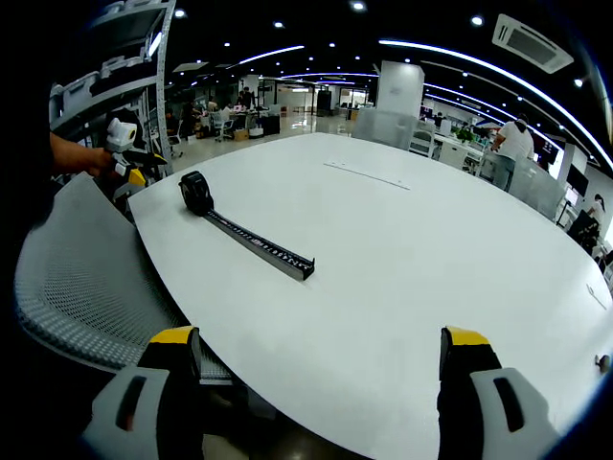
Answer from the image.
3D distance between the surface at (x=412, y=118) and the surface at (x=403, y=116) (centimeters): 6.9
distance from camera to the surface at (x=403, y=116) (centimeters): 122.5
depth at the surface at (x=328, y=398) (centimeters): 15.0
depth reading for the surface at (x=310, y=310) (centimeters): 23.3
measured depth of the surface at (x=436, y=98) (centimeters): 459.4
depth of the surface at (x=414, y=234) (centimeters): 37.1
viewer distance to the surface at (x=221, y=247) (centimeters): 31.3
